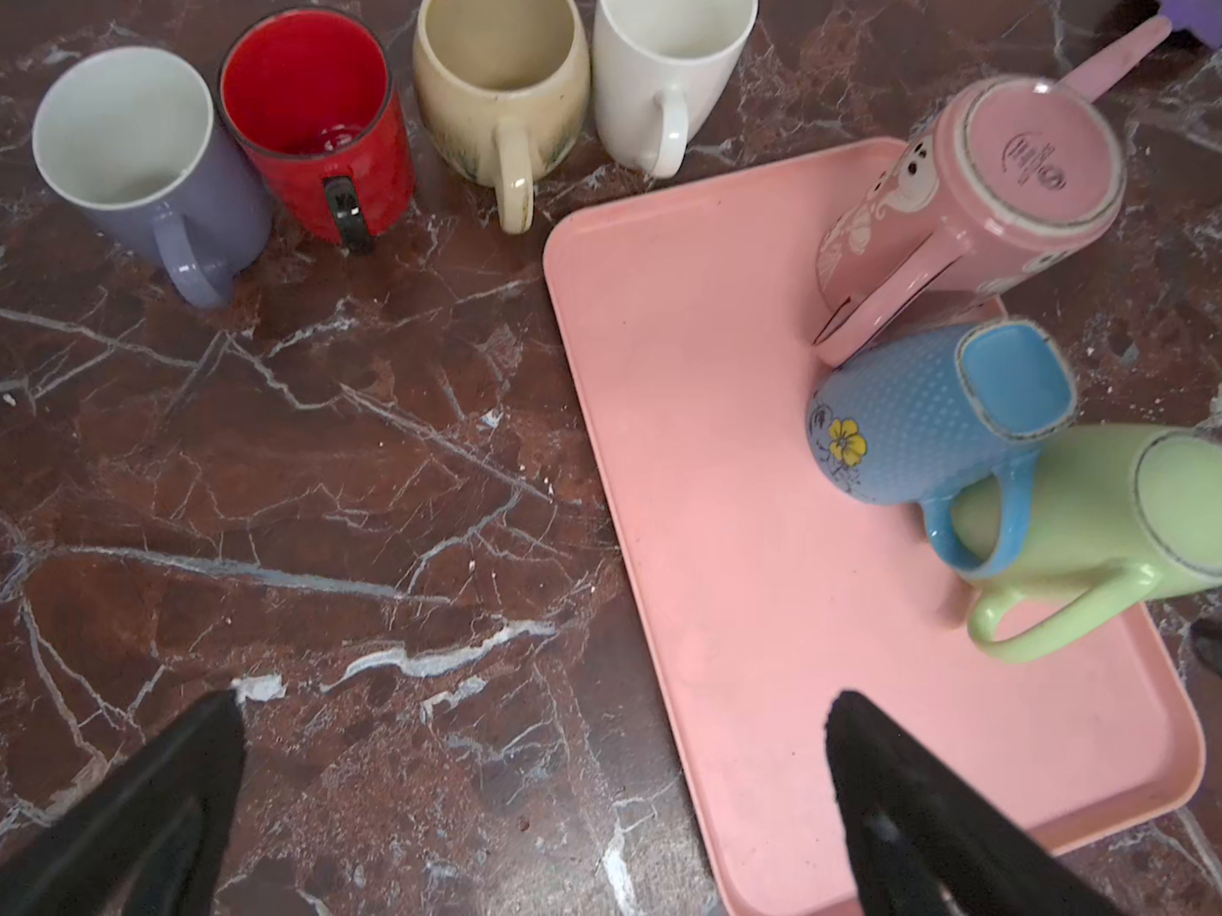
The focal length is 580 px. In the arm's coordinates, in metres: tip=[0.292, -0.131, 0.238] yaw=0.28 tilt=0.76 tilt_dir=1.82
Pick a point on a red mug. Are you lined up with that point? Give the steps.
Red mug: at (307, 84)
Where the gripper would land if lowered vertically: (521, 632)
Error right in the image ~ -0.125 m
Error up in the image ~ 0.284 m
Image right, in the arm's axes = (cos(yaw), sin(yaw)) = (cos(0.28), sin(0.28)) = (0.961, 0.276)
Image up, in the arm's axes = (-sin(yaw), cos(yaw)) = (-0.276, 0.961)
Move = error right * image right + error up * image up = -0.125 * (0.961, 0.276) + 0.284 * (-0.276, 0.961) = (-0.199, 0.238) m
New position = tip + move = (0.292, -0.131) + (-0.199, 0.238) = (0.093, 0.107) m
Distance to move = sqrt((-0.199)**2 + 0.238**2) = 0.310 m
Lined up (within 0.02 m)? 0.310 >= 0.02, so no
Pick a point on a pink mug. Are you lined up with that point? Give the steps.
Pink mug: at (1000, 191)
Where the gripper would land if lowered vertically: (521, 632)
Error right in the image ~ 0.210 m
Error up in the image ~ 0.176 m
Image right, in the arm's axes = (cos(yaw), sin(yaw)) = (cos(0.28), sin(0.28)) = (0.961, 0.276)
Image up, in the arm's axes = (-sin(yaw), cos(yaw)) = (-0.276, 0.961)
Move = error right * image right + error up * image up = 0.210 * (0.961, 0.276) + 0.176 * (-0.276, 0.961) = (0.153, 0.227) m
New position = tip + move = (0.292, -0.131) + (0.153, 0.227) = (0.445, 0.096) m
Distance to move = sqrt(0.153**2 + 0.227**2) = 0.274 m
Lined up (within 0.02 m)? 0.274 >= 0.02, so no
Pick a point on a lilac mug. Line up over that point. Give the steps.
Lilac mug: at (140, 159)
Where the gripper would land if lowered vertically: (521, 632)
Error right in the image ~ -0.215 m
Error up in the image ~ 0.238 m
Image right, in the arm's axes = (cos(yaw), sin(yaw)) = (cos(0.28), sin(0.28)) = (0.961, 0.276)
Image up, in the arm's axes = (-sin(yaw), cos(yaw)) = (-0.276, 0.961)
Move = error right * image right + error up * image up = -0.215 * (0.961, 0.276) + 0.238 * (-0.276, 0.961) = (-0.272, 0.169) m
New position = tip + move = (0.292, -0.131) + (-0.272, 0.169) = (0.020, 0.038) m
Distance to move = sqrt((-0.272)**2 + 0.169**2) = 0.320 m
Already lined up (within 0.02 m)? 0.320 >= 0.02, so no
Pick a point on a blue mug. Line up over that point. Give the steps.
Blue mug: at (942, 409)
Where the gripper would land if lowered vertically: (521, 632)
Error right in the image ~ 0.185 m
Error up in the image ~ 0.090 m
Image right, in the arm's axes = (cos(yaw), sin(yaw)) = (cos(0.28), sin(0.28)) = (0.961, 0.276)
Image up, in the arm's axes = (-sin(yaw), cos(yaw)) = (-0.276, 0.961)
Move = error right * image right + error up * image up = 0.185 * (0.961, 0.276) + 0.090 * (-0.276, 0.961) = (0.153, 0.138) m
New position = tip + move = (0.292, -0.131) + (0.153, 0.138) = (0.445, 0.007) m
Distance to move = sqrt(0.153**2 + 0.138**2) = 0.206 m
Already lined up (within 0.02 m)? 0.206 >= 0.02, so no
